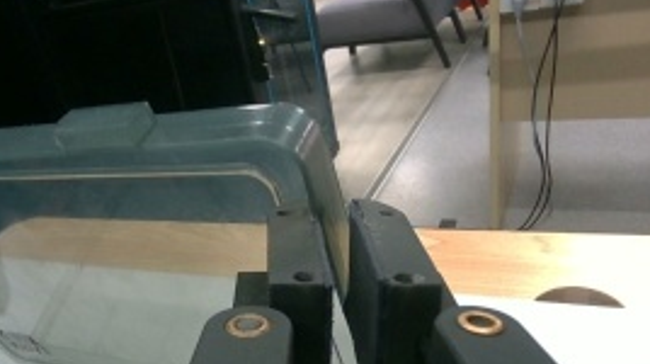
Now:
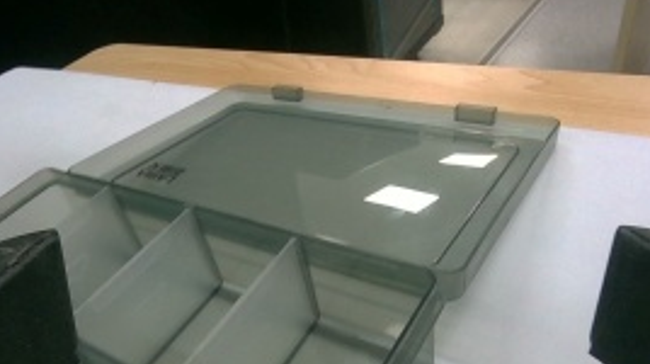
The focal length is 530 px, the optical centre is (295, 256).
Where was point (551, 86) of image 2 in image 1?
[446, 245]
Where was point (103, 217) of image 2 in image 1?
out of view
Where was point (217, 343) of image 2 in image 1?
out of view
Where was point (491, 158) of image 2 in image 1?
hidden
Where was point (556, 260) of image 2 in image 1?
out of view
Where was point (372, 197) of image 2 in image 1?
out of view
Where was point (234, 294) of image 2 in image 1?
out of view
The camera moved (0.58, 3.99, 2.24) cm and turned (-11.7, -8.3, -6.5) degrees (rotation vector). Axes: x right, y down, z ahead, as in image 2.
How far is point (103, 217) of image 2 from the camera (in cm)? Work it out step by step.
Match in image 1: out of view, so can't triangulate
Estimated depth ~ 22.2 cm
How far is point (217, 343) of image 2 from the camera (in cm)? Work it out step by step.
Match in image 1: out of view, so can't triangulate
Estimated depth ~ 15.0 cm
